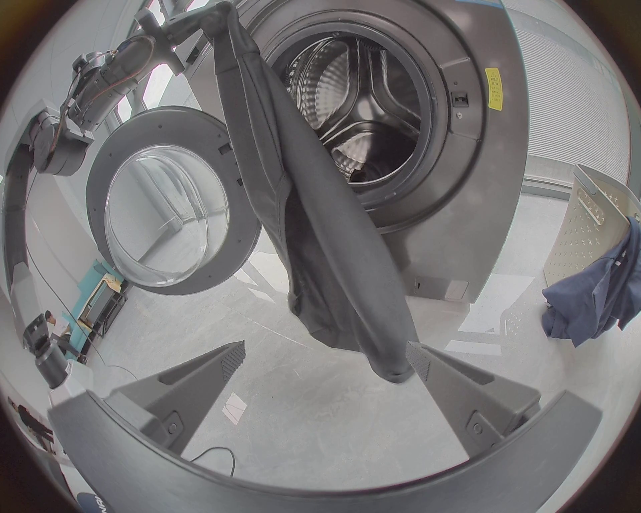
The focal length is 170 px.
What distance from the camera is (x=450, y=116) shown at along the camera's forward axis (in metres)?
0.154

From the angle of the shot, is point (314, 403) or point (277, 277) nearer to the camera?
point (314, 403)

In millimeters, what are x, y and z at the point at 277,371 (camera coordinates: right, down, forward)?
(-130, 342, 445)

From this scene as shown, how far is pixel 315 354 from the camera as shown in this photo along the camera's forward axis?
45.4cm

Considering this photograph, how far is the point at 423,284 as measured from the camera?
40.0 centimetres

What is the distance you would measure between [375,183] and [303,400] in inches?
21.81

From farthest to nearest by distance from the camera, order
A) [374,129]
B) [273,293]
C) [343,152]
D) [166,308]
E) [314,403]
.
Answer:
[166,308], [273,293], [343,152], [374,129], [314,403]

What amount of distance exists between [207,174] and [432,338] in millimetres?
645

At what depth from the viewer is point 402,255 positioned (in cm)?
36.7

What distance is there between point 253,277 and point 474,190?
2.791 ft

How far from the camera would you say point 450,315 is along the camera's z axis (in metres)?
0.390

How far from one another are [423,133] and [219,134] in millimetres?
363

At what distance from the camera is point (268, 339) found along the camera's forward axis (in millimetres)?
536

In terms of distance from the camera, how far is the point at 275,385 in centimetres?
41.4

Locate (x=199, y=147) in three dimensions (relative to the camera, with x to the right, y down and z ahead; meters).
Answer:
(-0.245, -0.217, 0.267)

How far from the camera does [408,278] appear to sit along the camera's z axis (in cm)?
41.1

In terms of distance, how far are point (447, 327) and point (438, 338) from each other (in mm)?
39

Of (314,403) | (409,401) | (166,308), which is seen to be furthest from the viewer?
(166,308)

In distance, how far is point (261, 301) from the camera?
0.675m

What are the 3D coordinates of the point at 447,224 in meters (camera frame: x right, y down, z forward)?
(0.223, -0.055, 0.265)

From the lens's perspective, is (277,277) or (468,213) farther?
(277,277)

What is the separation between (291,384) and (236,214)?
465 millimetres

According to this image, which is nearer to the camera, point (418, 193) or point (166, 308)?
point (418, 193)
